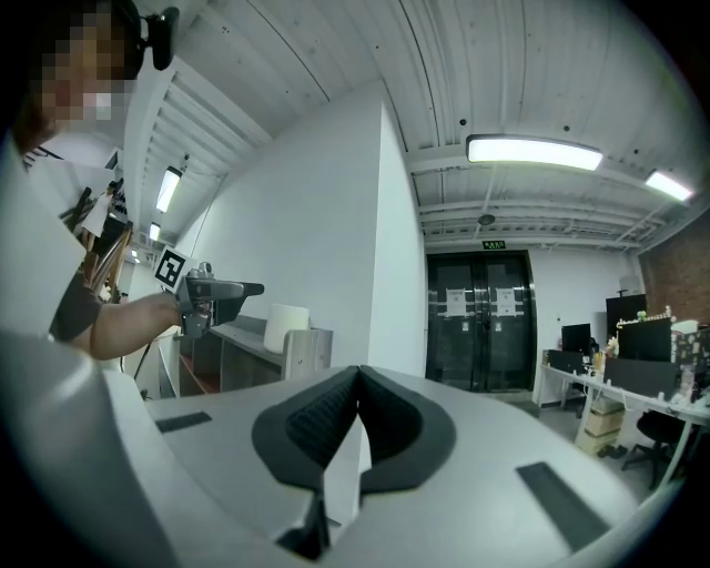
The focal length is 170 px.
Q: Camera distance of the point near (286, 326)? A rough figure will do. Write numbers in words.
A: Twenty-eight centimetres.
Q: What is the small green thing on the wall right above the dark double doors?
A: A lit exit sign
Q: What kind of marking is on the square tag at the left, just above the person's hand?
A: It has a blocky black-and-white pattern, like a fiducial marker.
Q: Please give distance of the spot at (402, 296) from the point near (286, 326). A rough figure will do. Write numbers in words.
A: Forty-six centimetres.
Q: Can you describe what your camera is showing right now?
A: It's a wide fisheye view of an office with white walls, dark double doors and desks with monitors on the right, while a person on the left holds a gripper-like device with a square marker on it.
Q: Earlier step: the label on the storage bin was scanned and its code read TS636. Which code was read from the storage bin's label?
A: TS636
